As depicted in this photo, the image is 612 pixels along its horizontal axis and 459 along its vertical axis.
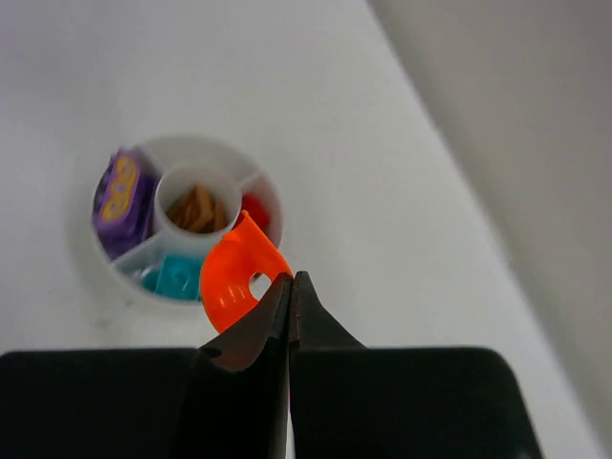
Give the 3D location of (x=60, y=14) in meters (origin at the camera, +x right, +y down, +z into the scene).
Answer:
(-0.274, -0.242, 0.415)

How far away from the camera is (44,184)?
0.346m

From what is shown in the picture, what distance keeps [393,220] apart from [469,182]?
0.582 ft

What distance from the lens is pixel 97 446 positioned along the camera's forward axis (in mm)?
29

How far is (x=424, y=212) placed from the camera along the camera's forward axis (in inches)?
20.31

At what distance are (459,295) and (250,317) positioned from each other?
1.465 feet

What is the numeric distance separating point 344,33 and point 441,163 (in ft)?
0.829

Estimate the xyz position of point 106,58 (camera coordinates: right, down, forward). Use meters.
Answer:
(-0.223, -0.192, 0.414)

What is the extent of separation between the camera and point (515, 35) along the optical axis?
19.73 inches

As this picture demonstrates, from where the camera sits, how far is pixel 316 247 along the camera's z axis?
17.02 inches

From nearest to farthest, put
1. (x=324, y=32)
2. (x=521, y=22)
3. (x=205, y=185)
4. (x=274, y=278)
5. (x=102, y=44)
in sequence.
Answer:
(x=274, y=278) → (x=205, y=185) → (x=102, y=44) → (x=521, y=22) → (x=324, y=32)

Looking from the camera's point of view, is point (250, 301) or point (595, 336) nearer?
point (250, 301)

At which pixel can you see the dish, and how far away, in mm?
(191, 141), 319 mm

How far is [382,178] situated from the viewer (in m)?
0.509

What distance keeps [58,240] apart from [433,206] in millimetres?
445

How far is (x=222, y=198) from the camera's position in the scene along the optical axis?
11.89 inches

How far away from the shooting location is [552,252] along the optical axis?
0.528 metres

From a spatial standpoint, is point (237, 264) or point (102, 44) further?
point (102, 44)
